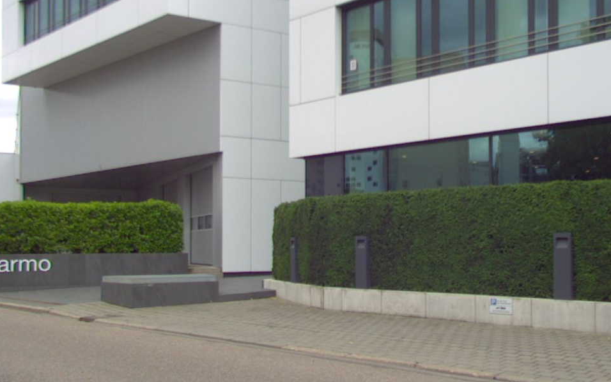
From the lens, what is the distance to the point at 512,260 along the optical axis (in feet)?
33.0

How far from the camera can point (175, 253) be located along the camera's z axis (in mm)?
20783

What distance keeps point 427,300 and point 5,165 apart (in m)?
56.2

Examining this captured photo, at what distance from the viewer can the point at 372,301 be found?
11.9m

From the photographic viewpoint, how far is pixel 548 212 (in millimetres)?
9699

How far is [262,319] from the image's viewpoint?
461 inches

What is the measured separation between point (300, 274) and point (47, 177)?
20.3 metres

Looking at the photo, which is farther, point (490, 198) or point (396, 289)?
point (396, 289)

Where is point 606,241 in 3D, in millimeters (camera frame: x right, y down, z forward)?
(4369, 701, 8974)

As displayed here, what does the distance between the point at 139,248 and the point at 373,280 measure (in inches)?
409

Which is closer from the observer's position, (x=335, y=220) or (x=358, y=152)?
(x=335, y=220)

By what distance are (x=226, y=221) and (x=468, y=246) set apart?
39.3 feet

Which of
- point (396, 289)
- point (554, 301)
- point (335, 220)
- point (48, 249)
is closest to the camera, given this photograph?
point (554, 301)

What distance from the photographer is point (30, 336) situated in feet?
34.8

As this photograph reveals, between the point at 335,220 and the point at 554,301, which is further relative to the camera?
the point at 335,220

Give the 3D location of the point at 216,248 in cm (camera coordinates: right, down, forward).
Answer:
(-299, 191, 2183)

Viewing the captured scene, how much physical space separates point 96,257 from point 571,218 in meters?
14.6

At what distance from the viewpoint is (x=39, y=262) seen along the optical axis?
62.1 ft

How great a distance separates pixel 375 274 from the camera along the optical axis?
11996 millimetres

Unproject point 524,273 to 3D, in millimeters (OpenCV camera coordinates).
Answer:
(3495, 1265, 9896)

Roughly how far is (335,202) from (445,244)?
277 cm

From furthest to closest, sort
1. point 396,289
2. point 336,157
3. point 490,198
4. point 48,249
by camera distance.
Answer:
point 48,249 → point 336,157 → point 396,289 → point 490,198

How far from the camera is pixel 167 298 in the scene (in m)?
14.2
